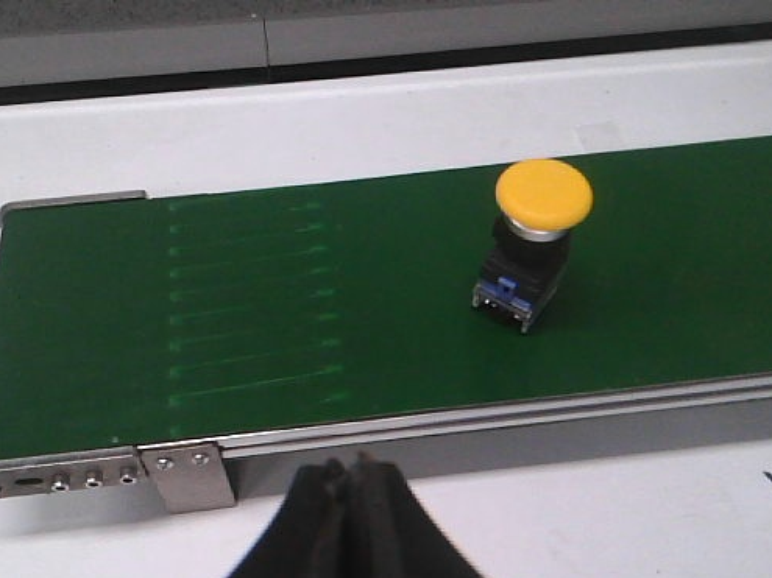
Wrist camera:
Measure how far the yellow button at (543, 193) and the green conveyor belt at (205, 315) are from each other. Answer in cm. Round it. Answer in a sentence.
From the yellow button at (543, 193) to the green conveyor belt at (205, 315) it is 17 cm.
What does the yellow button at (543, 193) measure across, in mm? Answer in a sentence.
The real-world width of the yellow button at (543, 193) is close to 37 mm.
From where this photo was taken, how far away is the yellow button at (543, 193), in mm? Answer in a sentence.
The depth of the yellow button at (543, 193) is 307 mm.
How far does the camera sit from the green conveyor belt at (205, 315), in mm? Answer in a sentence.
The distance between the lens and the green conveyor belt at (205, 315) is 369 mm.
